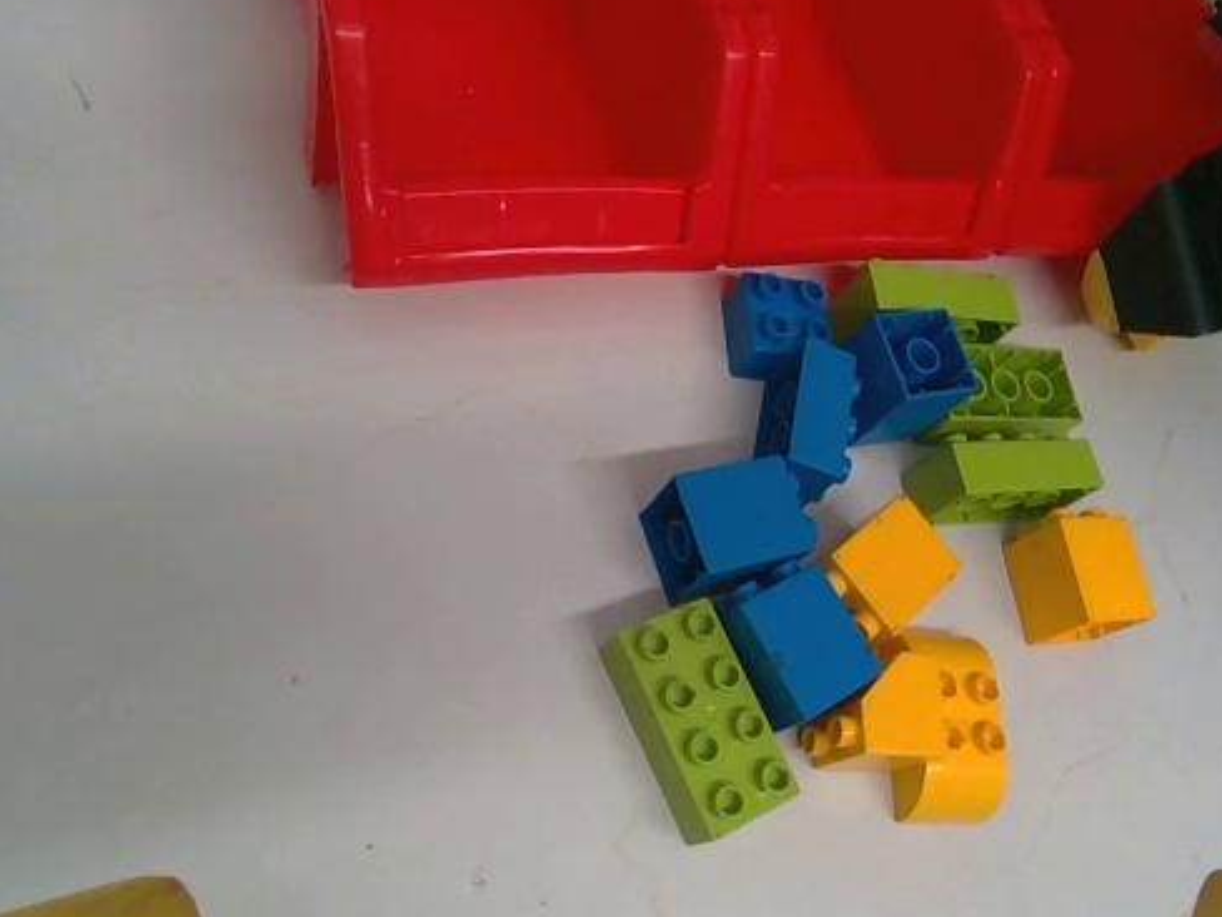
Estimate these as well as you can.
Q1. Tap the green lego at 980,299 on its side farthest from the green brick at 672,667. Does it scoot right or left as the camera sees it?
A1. left

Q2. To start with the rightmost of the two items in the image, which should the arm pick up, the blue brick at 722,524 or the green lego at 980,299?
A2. the green lego

